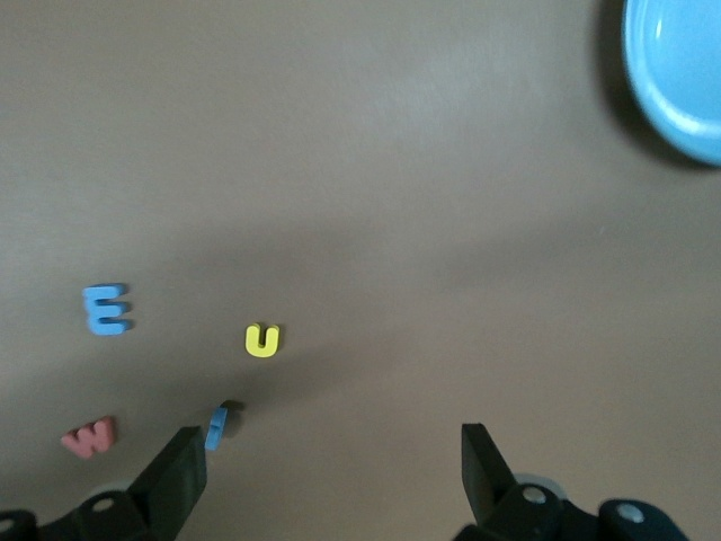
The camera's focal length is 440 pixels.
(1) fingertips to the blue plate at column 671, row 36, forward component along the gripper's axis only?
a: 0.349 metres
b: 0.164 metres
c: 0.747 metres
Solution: b
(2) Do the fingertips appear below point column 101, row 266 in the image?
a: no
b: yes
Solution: b
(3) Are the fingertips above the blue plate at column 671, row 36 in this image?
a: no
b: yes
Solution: a
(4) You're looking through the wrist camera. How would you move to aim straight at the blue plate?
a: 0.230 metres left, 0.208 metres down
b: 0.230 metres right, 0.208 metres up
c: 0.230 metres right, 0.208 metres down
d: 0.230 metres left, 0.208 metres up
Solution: b
